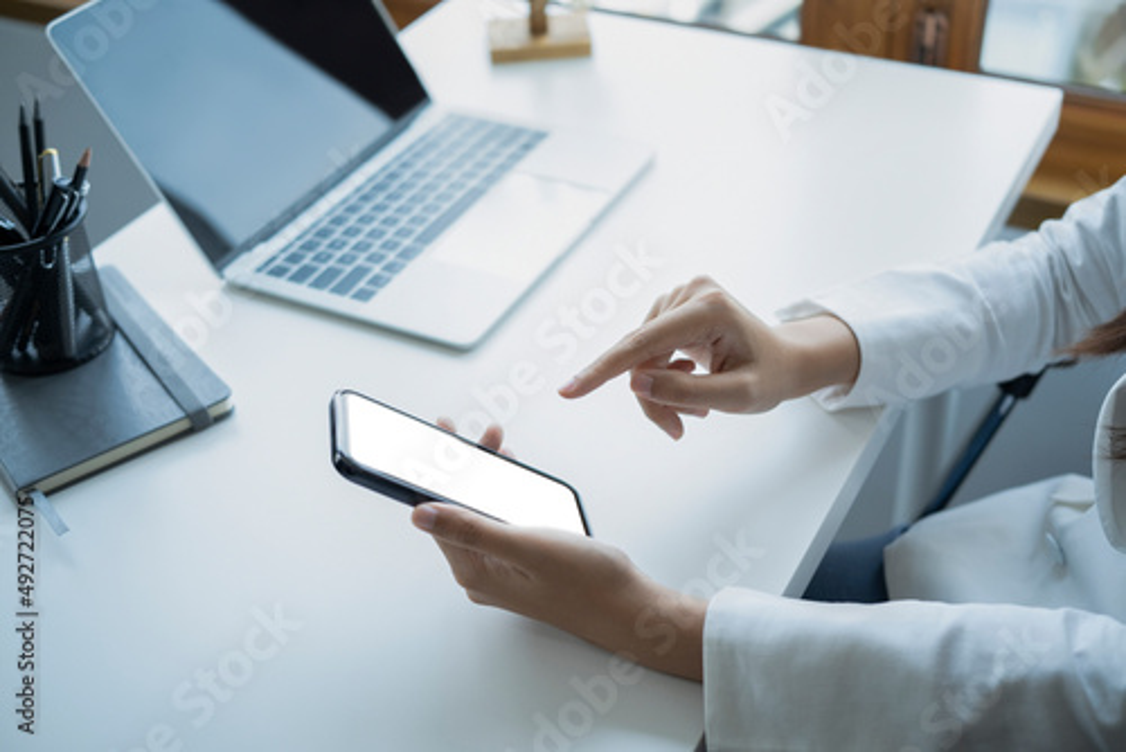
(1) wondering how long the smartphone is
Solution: 16 centimeters, roughly.
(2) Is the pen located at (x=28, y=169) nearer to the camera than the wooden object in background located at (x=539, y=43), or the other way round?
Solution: Going with the pen.
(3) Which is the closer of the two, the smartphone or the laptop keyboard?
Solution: Going with the smartphone.
